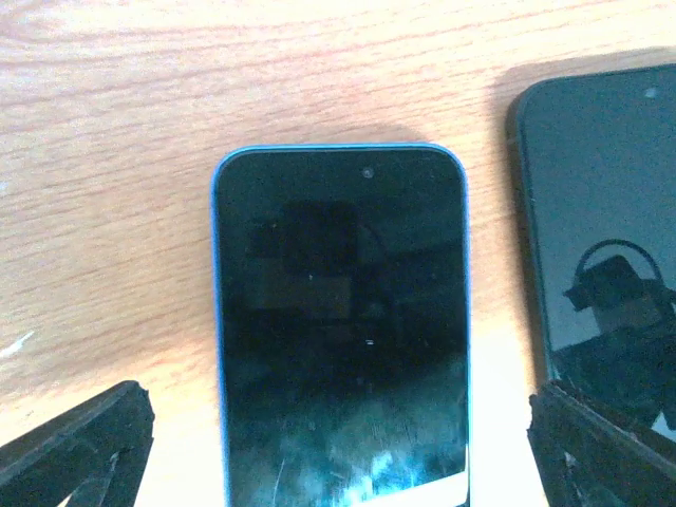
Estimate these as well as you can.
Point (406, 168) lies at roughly 116 mm from the camera.
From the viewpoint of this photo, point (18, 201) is 116 mm away.
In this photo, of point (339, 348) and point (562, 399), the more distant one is point (339, 348).
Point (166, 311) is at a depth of 120 mm.
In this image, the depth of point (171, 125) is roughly 119 mm.
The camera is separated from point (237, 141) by 121 mm.
